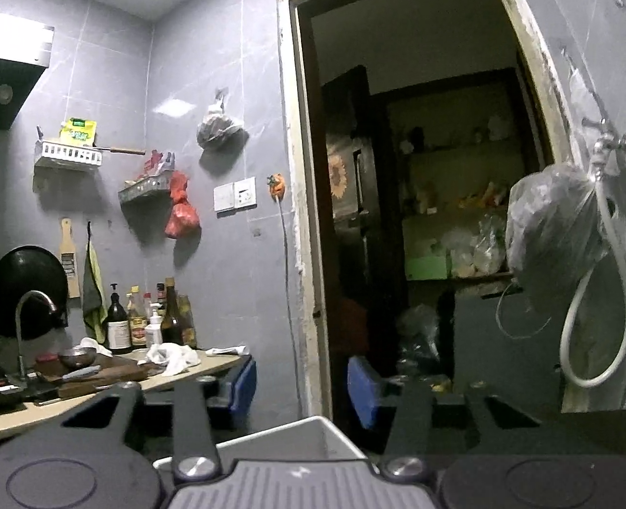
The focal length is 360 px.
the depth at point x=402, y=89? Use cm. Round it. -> 208 centimetres
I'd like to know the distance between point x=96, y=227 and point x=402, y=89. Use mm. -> 1920 millimetres
